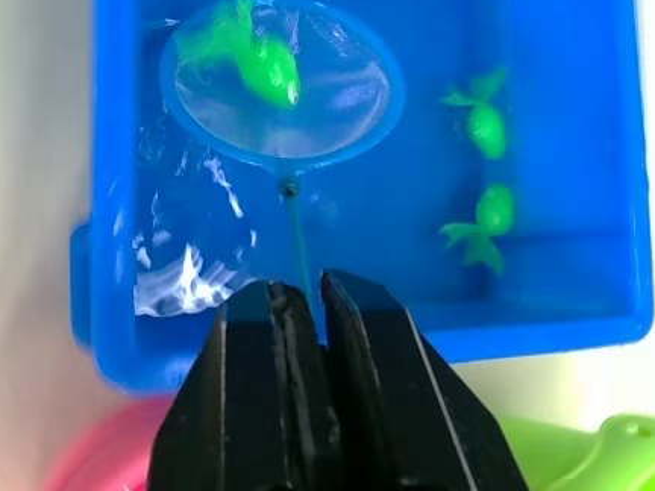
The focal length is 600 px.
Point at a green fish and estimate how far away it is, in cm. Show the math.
Pixel: (496, 206)
Edge pixels: (468, 264), (485, 189)
Span in pixels = sqrt((485 - 468)^2 + (264 - 189)^2) = 77 px
Real span ≈ 3.3 cm
Depth = focal length * real span / span in pixels = 600 * 3.3 / 77 = 25.7 cm
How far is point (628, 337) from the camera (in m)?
0.208
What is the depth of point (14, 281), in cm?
19.8
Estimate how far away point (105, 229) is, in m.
0.148
